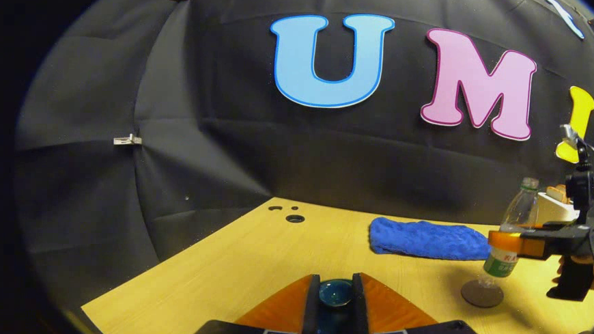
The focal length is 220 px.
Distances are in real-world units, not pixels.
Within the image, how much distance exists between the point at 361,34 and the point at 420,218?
2.039ft

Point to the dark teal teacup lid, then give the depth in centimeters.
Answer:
(334, 294), 11.2 centimeters

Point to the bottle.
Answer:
[512,227]

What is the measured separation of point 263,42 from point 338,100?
0.302 m

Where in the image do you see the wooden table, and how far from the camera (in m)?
(222,268), 0.355 m

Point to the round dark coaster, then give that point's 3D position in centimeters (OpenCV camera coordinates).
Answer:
(482,294), at (31.9, 25.5, 21.4)

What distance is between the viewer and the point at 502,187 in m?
0.425

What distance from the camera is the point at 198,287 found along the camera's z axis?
290 millimetres

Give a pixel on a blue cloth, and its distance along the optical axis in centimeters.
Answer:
(428,240), 42.0 centimeters

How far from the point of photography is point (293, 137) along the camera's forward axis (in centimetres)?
62.2

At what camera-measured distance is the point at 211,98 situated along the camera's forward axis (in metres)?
0.669

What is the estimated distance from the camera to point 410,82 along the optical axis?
1.472 feet

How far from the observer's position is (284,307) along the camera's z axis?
92 mm

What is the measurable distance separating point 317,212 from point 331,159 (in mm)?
197

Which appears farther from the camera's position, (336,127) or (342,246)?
(336,127)

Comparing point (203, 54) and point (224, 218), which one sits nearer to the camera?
point (203, 54)

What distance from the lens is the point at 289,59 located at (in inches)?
20.94

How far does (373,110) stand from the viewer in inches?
20.09

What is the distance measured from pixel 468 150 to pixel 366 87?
0.329 m

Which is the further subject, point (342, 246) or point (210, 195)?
point (210, 195)

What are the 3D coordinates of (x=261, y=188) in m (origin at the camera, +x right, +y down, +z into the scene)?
(-0.126, 0.084, 0.748)

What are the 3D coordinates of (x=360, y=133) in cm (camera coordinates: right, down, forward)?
(16.2, -10.1, 54.7)
